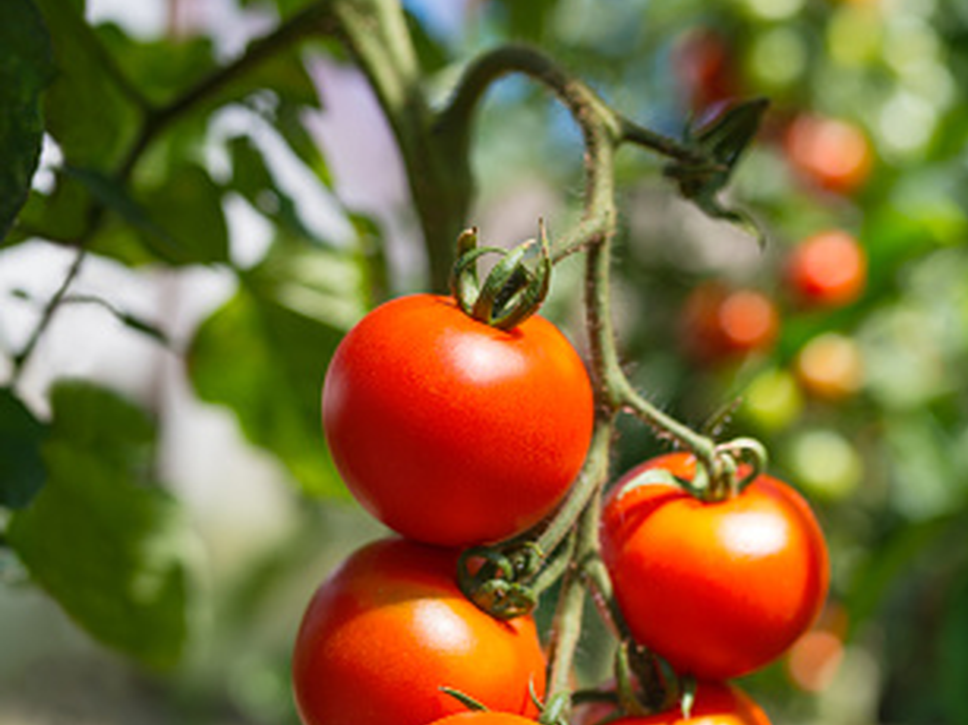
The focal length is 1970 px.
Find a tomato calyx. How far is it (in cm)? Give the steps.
Pixel: (714, 471)
Opposite edges: (632, 487), (767, 458)
Size in the image = sqrt((767 - 632)^2 + (487 - 458)^2) = 138 px
Physical size: about 3.2 cm
Depth = focal length * physical size / size in the image = 1970 * 3.2 / 138 = 45.7 cm
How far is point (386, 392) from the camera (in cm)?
41.2
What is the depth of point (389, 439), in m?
0.41
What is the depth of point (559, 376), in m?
0.42
